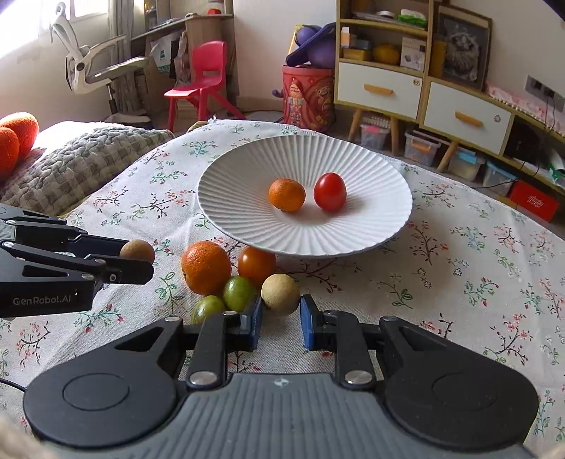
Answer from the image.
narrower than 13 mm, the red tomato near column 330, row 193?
no
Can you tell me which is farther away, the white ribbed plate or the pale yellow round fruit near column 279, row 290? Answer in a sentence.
That's the white ribbed plate.
